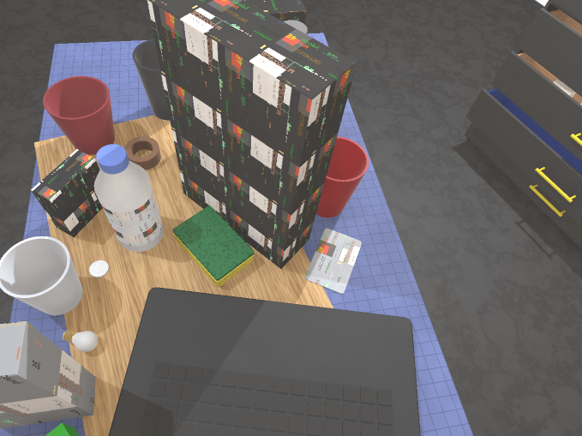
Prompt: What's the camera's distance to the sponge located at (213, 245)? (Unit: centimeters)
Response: 53.4 cm

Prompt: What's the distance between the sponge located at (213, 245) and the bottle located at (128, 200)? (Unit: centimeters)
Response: 12.3 cm

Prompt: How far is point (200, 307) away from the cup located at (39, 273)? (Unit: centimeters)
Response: 19.4 cm

